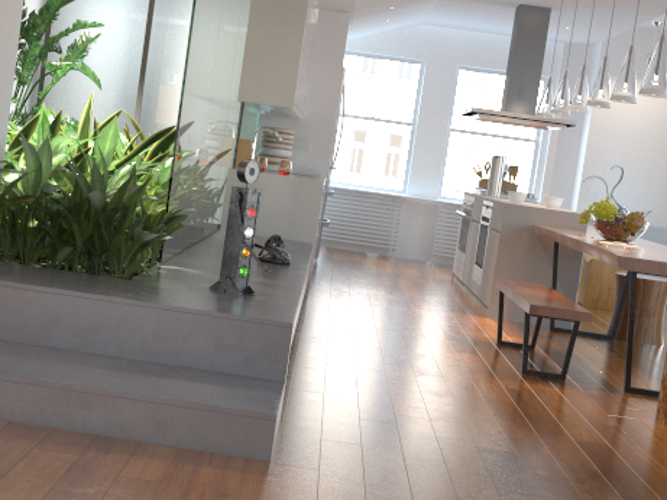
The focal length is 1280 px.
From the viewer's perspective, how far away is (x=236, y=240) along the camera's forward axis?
529 centimetres

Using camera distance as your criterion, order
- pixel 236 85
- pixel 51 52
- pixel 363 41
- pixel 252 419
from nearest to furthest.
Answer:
pixel 252 419 → pixel 236 85 → pixel 51 52 → pixel 363 41

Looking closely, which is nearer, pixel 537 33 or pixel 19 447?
pixel 19 447

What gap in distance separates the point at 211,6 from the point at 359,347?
1963mm

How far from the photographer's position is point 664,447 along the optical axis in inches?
210

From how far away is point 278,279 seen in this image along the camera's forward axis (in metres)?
6.14

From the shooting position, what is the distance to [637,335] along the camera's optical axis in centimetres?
898

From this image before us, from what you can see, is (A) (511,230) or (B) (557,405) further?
(A) (511,230)

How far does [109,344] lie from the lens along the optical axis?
4669 mm

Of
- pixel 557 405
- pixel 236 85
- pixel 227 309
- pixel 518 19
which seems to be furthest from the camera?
pixel 518 19

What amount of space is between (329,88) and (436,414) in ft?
21.1

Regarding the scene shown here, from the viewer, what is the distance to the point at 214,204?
8411mm

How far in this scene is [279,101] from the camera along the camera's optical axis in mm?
8910

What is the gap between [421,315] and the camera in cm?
879

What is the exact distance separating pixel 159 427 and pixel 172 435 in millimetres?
50

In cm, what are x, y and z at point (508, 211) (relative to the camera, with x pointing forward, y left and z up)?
(918, -123, 27)

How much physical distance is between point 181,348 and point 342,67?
7.02 meters

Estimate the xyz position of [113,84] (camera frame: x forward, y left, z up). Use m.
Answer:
(9.57, 1.66, 1.25)

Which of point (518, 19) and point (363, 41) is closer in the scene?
point (518, 19)

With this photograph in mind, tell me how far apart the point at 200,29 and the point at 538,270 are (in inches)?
150

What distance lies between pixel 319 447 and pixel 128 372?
0.71 m

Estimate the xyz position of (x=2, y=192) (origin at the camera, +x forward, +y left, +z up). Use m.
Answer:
(5.24, 1.37, 0.24)

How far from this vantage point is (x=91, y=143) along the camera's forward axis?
21.5ft
